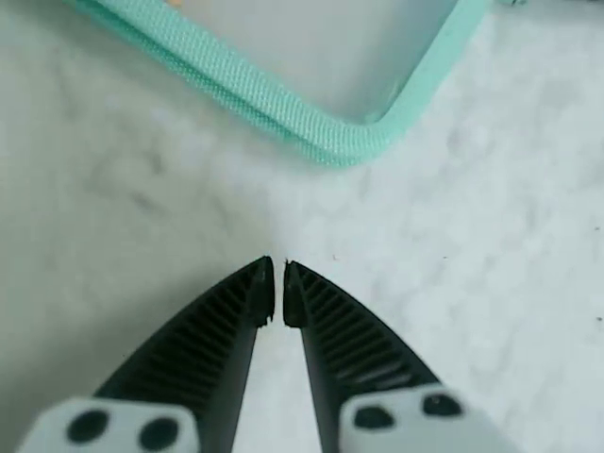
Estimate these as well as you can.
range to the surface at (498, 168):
18.1 centimeters.
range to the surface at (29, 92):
14.6 centimeters.
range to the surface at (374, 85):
16.6 centimeters.
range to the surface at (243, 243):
15.8 centimeters.
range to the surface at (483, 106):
18.1 centimeters.
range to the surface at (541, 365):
18.1 centimeters.
